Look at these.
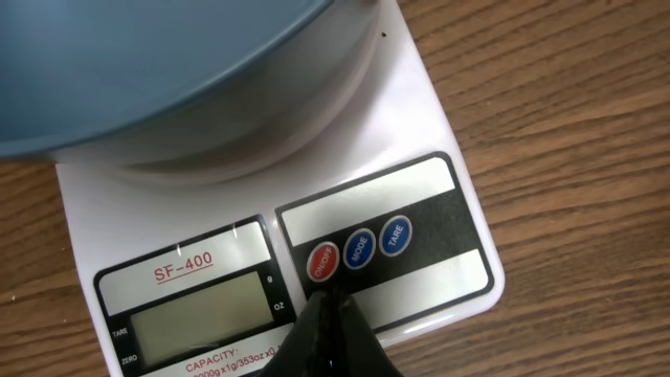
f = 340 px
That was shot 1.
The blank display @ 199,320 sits 12.5 cm from the camera.
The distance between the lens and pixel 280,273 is 12.5 cm.
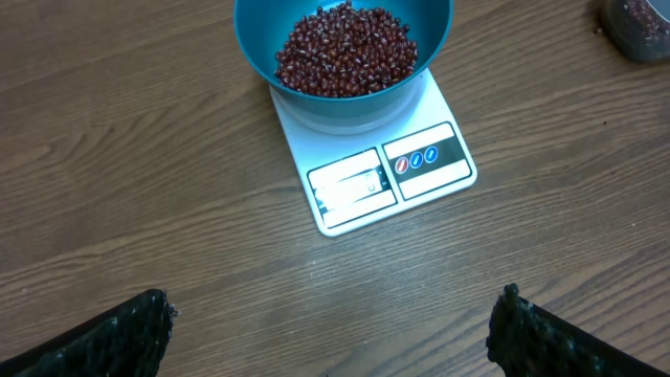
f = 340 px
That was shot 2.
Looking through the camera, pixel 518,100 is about 34.1 cm away.
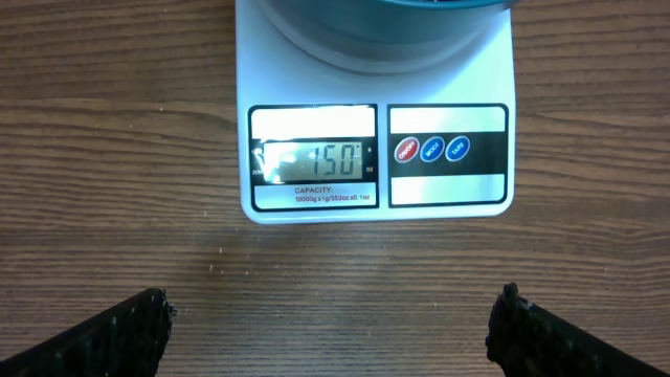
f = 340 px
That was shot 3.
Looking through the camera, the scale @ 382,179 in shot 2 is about 30.7 cm away.
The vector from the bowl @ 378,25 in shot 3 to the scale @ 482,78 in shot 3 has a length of 9.1 cm.
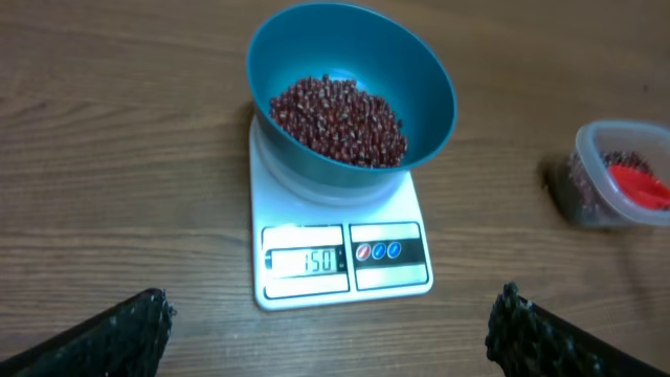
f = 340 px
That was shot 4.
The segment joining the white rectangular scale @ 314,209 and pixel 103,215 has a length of 16.6 cm.
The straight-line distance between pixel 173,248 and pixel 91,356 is 21.7 cm.
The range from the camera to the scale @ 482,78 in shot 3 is 18.7 cm.
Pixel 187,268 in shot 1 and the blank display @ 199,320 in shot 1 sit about 2.0 cm from each other.
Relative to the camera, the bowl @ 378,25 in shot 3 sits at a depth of 12.4 cm.
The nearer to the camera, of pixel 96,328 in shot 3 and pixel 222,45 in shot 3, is pixel 96,328 in shot 3.
